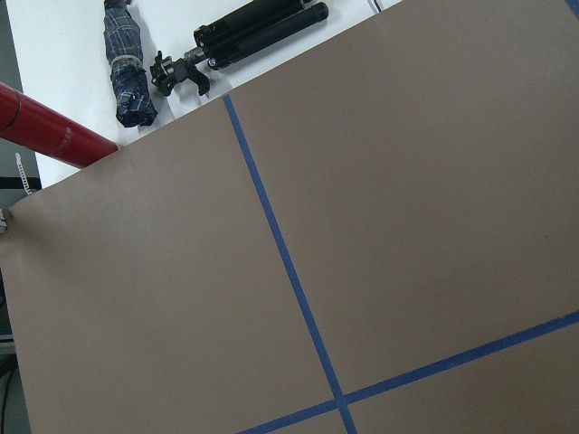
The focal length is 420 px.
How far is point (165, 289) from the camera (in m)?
0.53
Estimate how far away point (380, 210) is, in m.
0.47
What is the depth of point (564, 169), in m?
0.43
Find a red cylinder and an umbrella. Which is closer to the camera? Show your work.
Red cylinder: at (29, 124), depth ≈ 54.1 cm
Umbrella: at (136, 110), depth ≈ 66.1 cm
Comparison: 54.1 < 66.1
Closer: red cylinder
